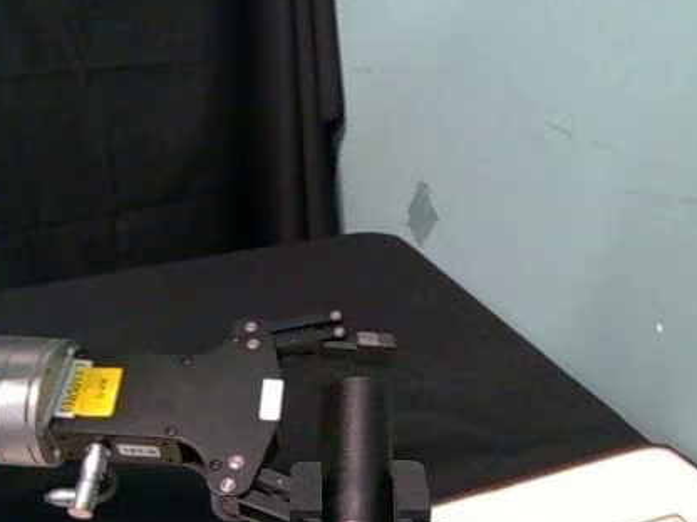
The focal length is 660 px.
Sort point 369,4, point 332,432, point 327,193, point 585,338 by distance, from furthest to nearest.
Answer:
1. point 327,193
2. point 369,4
3. point 585,338
4. point 332,432

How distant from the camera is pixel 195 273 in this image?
27.60 inches

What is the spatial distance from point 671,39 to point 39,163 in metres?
0.709

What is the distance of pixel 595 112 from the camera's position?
453 mm

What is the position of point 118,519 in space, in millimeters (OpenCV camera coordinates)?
(-140, 157, 390)

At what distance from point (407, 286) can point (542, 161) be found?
19.6 cm

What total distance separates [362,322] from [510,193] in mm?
170

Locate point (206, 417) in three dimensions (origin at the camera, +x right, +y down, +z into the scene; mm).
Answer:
(-59, 66, 273)

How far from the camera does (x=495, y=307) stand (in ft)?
2.024

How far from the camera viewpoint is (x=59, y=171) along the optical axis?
82.3 centimetres

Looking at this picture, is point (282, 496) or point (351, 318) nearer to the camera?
point (282, 496)

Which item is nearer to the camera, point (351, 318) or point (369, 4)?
point (351, 318)

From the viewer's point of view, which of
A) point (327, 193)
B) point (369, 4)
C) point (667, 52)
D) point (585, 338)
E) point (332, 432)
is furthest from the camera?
point (327, 193)

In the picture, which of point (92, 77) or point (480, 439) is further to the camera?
point (92, 77)

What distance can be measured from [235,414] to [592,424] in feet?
0.931

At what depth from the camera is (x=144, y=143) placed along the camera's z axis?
866 millimetres

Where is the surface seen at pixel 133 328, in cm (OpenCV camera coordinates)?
(-20.0, 6.3, 60.3)

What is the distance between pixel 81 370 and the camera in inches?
11.27

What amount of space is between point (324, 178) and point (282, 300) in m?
0.340

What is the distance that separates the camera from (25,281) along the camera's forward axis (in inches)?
33.31

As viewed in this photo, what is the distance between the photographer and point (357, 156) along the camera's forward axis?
878 millimetres

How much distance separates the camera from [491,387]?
0.498 m

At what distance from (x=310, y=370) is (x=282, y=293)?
146mm
